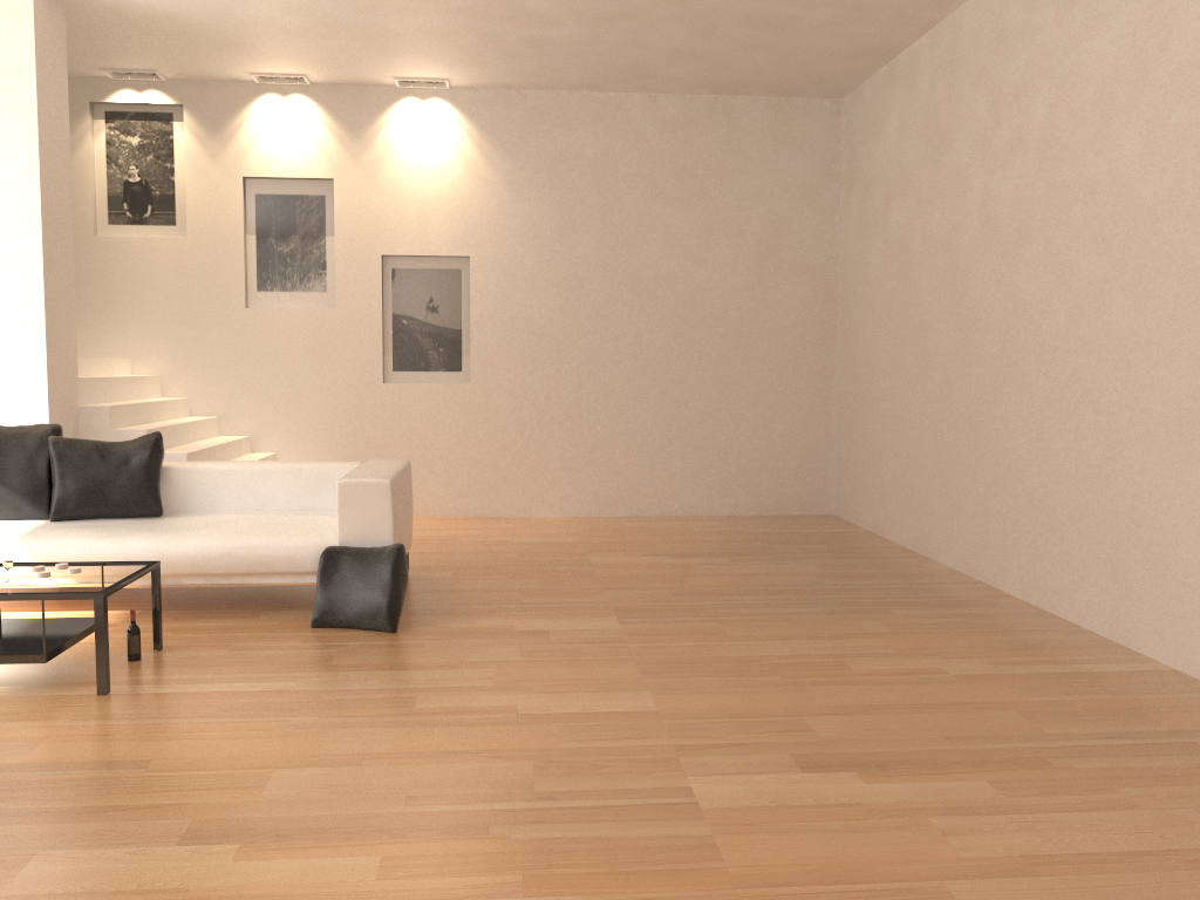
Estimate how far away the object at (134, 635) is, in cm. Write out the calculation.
Edges: (133, 609), (134, 661)
True size ≈ 24.2 cm
Size in the image = √((134 - 133)² + (661 - 609)²) = 52 px
Focal length ≈ 1040 px
Depth = focal length · true size / size in the image = 1040 · 24.2 / 52 = 484.0 cm
